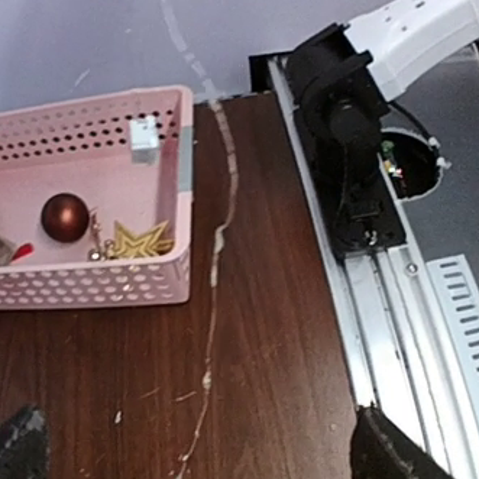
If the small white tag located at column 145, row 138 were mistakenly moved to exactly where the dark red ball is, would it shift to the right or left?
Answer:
left
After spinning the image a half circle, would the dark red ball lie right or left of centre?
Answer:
right
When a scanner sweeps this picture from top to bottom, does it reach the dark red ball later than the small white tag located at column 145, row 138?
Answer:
yes
